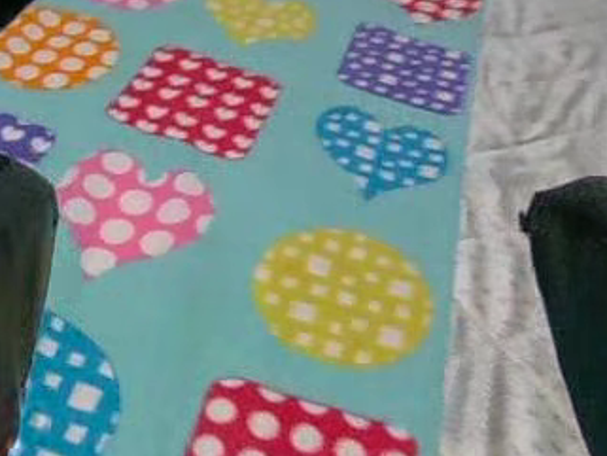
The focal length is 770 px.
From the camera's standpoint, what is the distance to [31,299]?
9.0 centimetres

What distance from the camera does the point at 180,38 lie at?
773 mm

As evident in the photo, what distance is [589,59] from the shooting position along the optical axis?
3.062 ft

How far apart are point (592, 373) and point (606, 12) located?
3.493 feet

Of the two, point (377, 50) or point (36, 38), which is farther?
point (377, 50)

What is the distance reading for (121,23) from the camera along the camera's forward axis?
76.9 centimetres

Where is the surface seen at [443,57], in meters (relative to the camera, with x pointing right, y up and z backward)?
(0.155, 0.190, -0.862)

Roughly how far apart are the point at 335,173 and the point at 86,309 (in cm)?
26.0

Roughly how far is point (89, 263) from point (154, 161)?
4.96 inches

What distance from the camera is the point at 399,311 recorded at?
0.578 m

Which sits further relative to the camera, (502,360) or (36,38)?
(36,38)

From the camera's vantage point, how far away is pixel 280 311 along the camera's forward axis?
1.816 ft

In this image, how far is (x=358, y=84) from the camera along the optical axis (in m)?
0.785

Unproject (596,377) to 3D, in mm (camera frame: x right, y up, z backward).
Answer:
(33, -17, -92)

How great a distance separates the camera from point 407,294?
0.593 meters

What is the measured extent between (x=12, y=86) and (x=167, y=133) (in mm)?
149

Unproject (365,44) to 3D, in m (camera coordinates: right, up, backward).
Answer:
(0.068, 0.203, -0.846)

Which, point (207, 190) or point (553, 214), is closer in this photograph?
point (553, 214)

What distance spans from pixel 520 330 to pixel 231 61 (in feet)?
1.240

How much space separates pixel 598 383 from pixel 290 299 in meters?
0.475

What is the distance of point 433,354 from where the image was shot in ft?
1.820

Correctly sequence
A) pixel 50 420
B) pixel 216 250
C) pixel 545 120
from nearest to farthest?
pixel 50 420 → pixel 216 250 → pixel 545 120

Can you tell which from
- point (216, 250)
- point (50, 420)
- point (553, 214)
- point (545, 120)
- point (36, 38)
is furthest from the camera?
point (545, 120)
